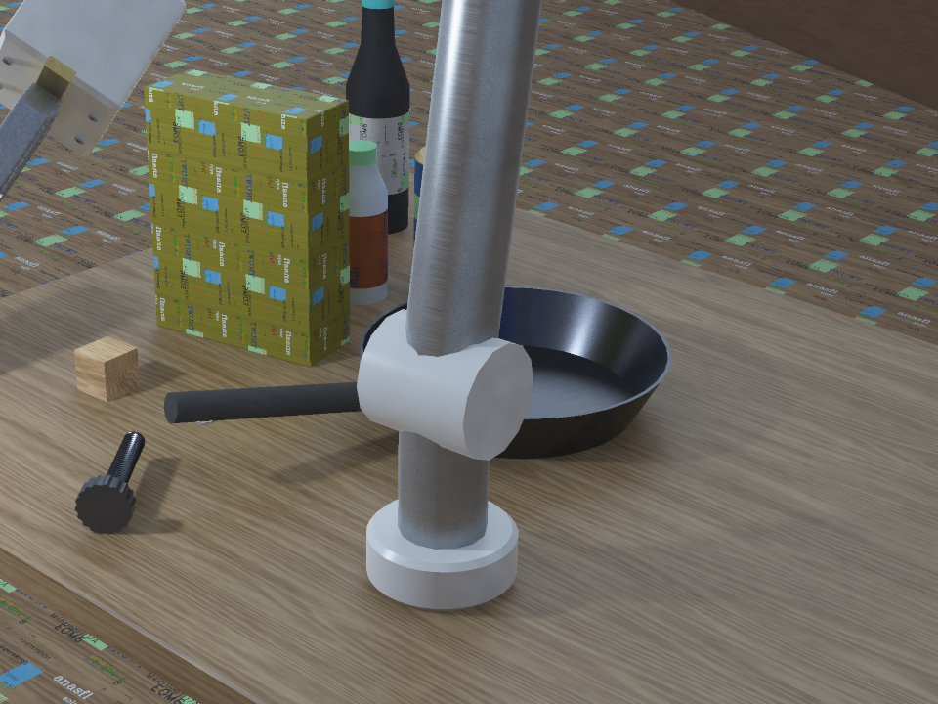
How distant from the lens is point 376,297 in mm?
1557

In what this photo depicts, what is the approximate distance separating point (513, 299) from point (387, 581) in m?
0.409

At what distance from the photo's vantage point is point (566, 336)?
4.819ft

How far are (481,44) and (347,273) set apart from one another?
46.5 centimetres

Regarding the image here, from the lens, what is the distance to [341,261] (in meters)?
1.443

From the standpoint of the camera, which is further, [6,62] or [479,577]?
[479,577]

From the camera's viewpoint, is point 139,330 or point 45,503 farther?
point 139,330

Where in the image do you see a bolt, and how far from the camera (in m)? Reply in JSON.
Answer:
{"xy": [111, 491], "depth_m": 1.185}

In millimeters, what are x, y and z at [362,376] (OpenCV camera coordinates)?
(-65, 15, 1097)

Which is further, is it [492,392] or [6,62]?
[492,392]

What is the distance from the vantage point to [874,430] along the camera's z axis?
1362 millimetres

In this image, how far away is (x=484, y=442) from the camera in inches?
42.71

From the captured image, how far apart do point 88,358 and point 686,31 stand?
455.7 centimetres

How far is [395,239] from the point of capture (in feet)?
5.562

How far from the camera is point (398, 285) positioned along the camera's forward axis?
1595 millimetres

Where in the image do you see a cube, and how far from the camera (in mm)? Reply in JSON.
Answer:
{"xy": [106, 369], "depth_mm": 1365}

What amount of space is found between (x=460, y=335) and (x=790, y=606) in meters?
0.280

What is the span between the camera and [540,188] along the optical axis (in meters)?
4.351

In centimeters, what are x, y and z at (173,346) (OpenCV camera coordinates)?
(-24.2, -0.4, 146.8)
